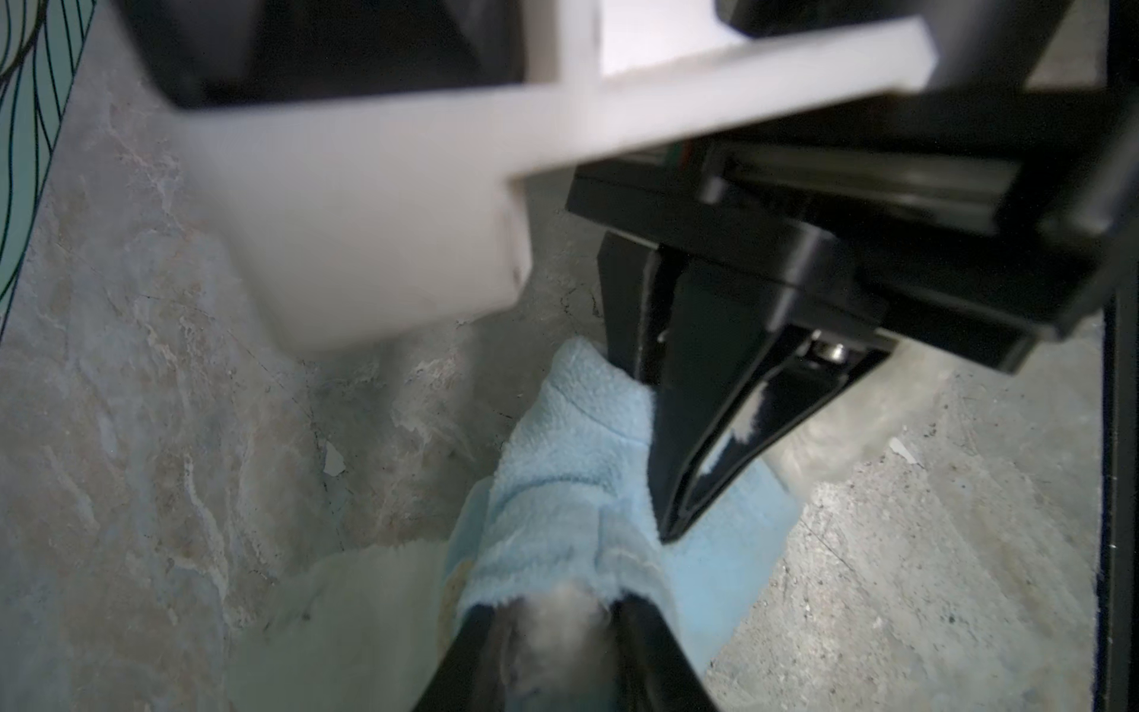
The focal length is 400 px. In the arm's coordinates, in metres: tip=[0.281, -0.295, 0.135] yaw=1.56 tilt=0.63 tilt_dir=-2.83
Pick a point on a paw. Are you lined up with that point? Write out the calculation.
Paw: at (554, 641)
Where the gripper would land if lowered straight down: (557, 597)
Gap right in the image ≈ 0.003 m
Gap up in the image ≈ -0.001 m
Image right, in the arm's axes = (cos(yaw), sin(yaw)) = (cos(1.56), sin(1.56)) = (0.011, 1.000)
Image up, in the arm's axes = (-sin(yaw), cos(yaw)) = (-1.000, 0.011)
Move = gap right × image right + gap up × image up = 0.003 × (0.011, 1.000) + (-0.001) × (-1.000, 0.011) = (0.001, 0.003) m
New position = tip + move = (0.281, -0.295) + (0.001, 0.003) = (0.282, -0.292) m
Length of the move = √(0.001² + 0.003²) = 0.003 m
Lined up (within 0.02 m)? 0.003 < 0.02, so yes
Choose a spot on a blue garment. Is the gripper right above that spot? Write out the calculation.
Blue garment: at (574, 469)
Where the gripper would land if lowered straight down: (557, 597)
Gap right in the image ≈ 0.004 m
Gap up in the image ≈ 0.027 m
Image right, in the arm's axes = (cos(yaw), sin(yaw)) = (cos(1.56), sin(1.56)) = (0.011, 1.000)
Image up, in the arm's axes = (-sin(yaw), cos(yaw)) = (-1.000, 0.011)
Move = gap right × image right + gap up × image up = 0.004 × (0.011, 1.000) + 0.027 × (-1.000, 0.011) = (-0.027, 0.004) m
New position = tip + move = (0.281, -0.295) + (-0.027, 0.004) = (0.254, -0.291) m
Length of the move = √((-0.027)² + 0.004²) = 0.027 m
Lined up (within 0.02 m)? 0.027 ≥ 0.02, so no
